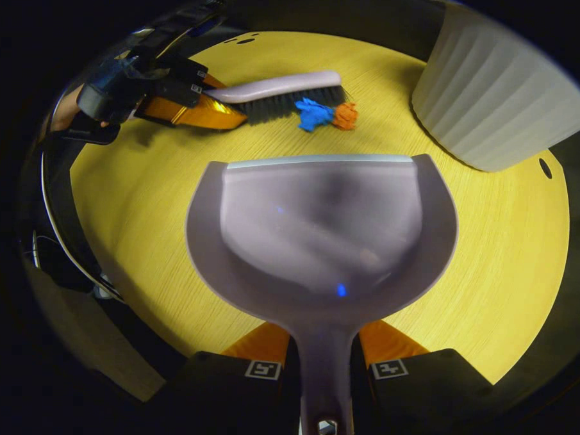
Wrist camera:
depth from camera for the spot at pixel [329, 66]
Answer: Roughly 28.2cm.
camera distance: the spot at pixel [404, 196] less than the spot at pixel [184, 266]? Reply YES or NO.
Answer: YES.
Let me check the distance from the spot at pixel [367, 214] to the spot at pixel [329, 66].
Answer: Roughly 34.0cm.
From where the camera stands, is the spot at pixel [341, 284] or the spot at pixel [464, 177] closer?
Answer: The spot at pixel [341, 284].
From the camera's point of view, is the spot at pixel [367, 214] more than 8cm away? Reply YES or NO.
Answer: YES.
How far away does the spot at pixel [491, 225] sit from the point where this was shot?
Answer: Roughly 17.0cm.
How much distance lies between the spot at pixel [491, 225] and the spot at pixel [404, 196], point to point?
Answer: Roughly 15.6cm.
